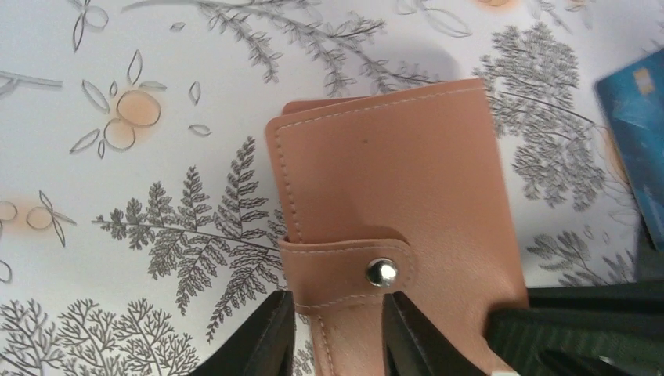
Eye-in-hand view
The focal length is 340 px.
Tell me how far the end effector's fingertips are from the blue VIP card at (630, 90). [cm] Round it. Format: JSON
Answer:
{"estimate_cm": 17}
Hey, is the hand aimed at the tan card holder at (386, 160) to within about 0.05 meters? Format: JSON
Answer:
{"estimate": true}
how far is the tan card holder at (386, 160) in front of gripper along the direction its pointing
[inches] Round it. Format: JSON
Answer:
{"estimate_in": 1}
